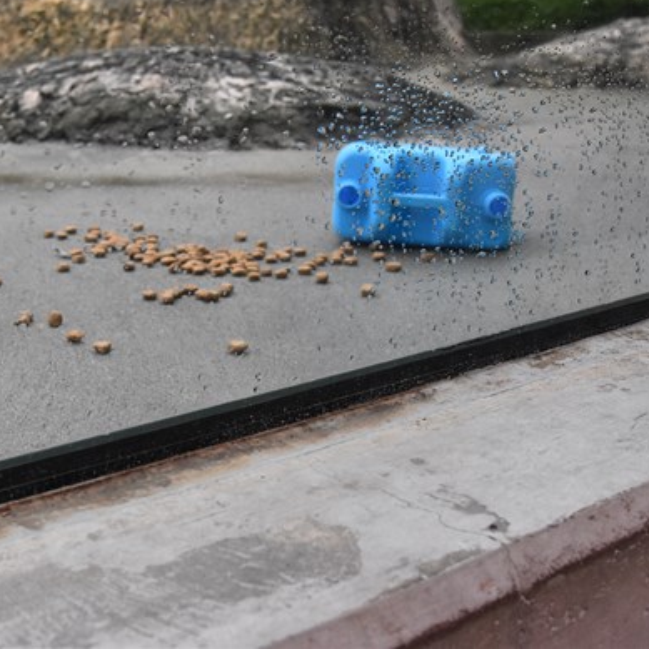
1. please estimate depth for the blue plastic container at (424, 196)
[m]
4.166 m.
